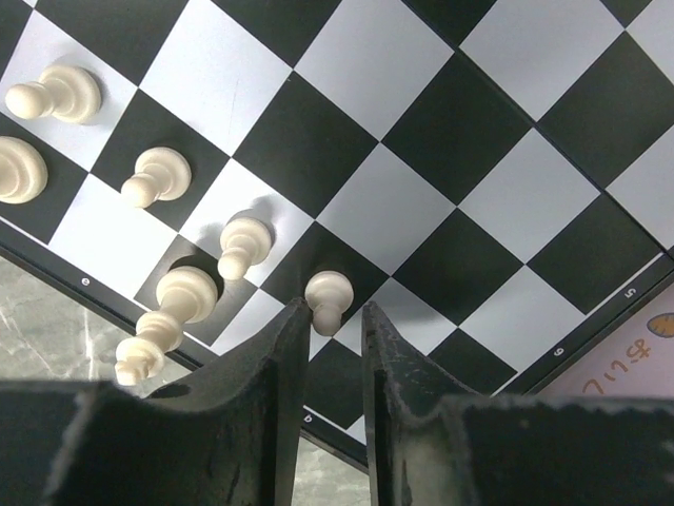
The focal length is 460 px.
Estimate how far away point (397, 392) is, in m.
0.076
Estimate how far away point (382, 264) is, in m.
0.150
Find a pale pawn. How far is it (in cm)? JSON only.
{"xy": [61, 95], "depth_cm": 12.0}
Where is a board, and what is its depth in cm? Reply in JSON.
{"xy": [501, 155], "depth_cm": 13.5}
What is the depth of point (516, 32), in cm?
12.2
